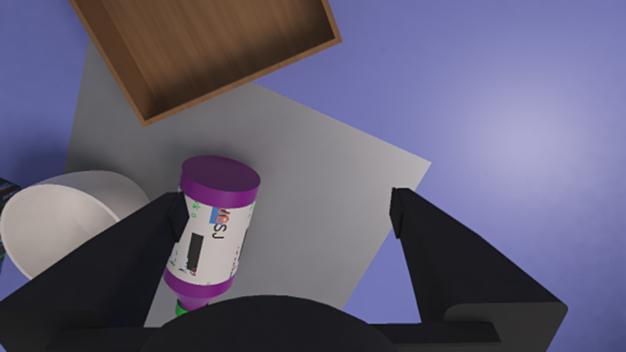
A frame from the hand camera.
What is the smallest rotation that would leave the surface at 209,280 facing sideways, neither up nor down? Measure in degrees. 62
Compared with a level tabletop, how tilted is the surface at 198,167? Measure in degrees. 90
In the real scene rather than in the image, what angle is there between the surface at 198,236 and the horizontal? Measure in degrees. 3
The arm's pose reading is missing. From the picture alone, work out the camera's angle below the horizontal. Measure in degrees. 68
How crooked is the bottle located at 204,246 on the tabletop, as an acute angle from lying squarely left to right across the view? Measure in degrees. 73
